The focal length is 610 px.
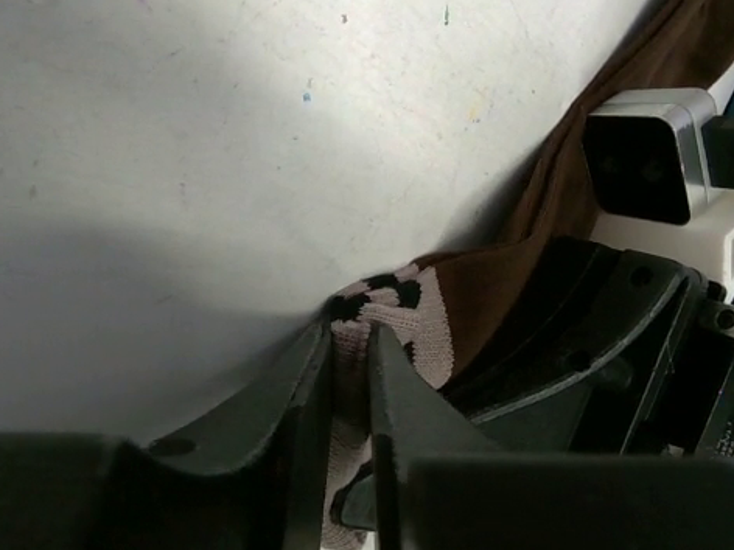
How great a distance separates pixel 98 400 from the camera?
0.110 m

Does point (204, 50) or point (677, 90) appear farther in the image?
point (677, 90)

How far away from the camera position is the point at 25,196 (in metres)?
0.087

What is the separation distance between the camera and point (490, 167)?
18.8 cm

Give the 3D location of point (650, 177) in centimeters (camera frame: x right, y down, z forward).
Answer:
(10.0, -3.4, 21.1)

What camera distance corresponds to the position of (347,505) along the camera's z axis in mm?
158

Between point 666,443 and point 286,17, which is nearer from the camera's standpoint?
point 286,17

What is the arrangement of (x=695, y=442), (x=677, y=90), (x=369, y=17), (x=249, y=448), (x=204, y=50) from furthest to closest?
(x=677, y=90) > (x=695, y=442) > (x=369, y=17) > (x=204, y=50) > (x=249, y=448)

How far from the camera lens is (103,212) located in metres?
0.097

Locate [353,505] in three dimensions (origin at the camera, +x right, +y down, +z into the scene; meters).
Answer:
(-0.003, 0.060, 0.160)

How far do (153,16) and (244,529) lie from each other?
73 mm

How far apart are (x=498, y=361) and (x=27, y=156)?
146mm

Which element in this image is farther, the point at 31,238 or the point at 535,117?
the point at 535,117

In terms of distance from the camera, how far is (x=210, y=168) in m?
0.109

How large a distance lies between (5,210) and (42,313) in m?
0.018

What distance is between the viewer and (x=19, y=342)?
94 millimetres

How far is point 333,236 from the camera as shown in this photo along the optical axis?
0.143 m

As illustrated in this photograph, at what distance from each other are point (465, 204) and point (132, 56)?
115mm

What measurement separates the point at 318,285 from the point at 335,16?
6.0 cm

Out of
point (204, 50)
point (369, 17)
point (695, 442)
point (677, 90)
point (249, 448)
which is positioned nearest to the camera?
point (249, 448)

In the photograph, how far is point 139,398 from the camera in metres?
0.117

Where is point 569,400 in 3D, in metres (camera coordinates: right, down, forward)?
(0.061, 0.038, 0.184)

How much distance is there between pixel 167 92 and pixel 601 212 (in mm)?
190
